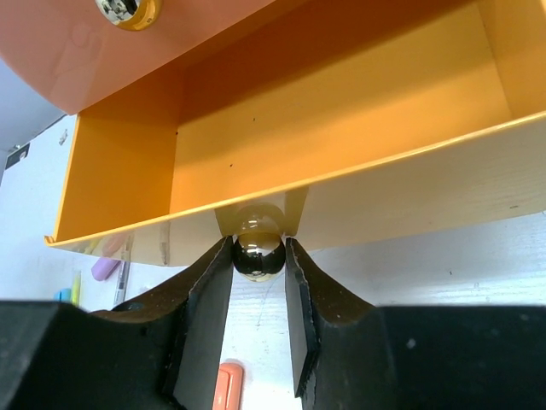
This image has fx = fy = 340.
### From the camera, how far is the yellow drawer knob at (x=258, y=243)?
138 millimetres

### From the camera, how far is the peach drawer at (x=195, y=35)?
138 millimetres

### From the camera, how far is the point at (x=351, y=274)?
259 millimetres

### From the camera, how far is the point at (x=310, y=96)?
200 millimetres

